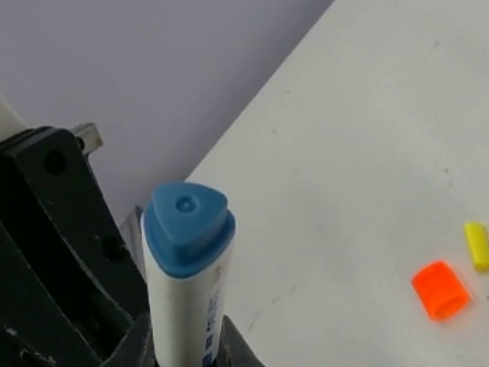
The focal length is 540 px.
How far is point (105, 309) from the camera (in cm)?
16.6
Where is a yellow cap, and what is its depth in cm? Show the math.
Position in the image: (475, 232)
Edge pixels: (473, 222), (486, 271)
Size in the image = √((486 − 473)² + (271 − 222)²) = 51 px
Real size ≈ 3.3 cm
Depth = focal length × real size / size in the image = 540 × 3.3 / 51 = 34.9 cm
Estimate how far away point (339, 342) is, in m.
0.399
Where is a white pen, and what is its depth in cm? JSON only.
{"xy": [188, 221], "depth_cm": 7.3}
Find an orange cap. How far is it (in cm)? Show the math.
Position in the image: (438, 287)
Edge pixels: (424, 267), (454, 312)
Size in the image = √((454 − 424)² + (312 − 267)²) = 54 px
Real size ≈ 3.3 cm
Depth = focal length × real size / size in the image = 540 × 3.3 / 54 = 33.0 cm
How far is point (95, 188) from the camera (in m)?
0.174
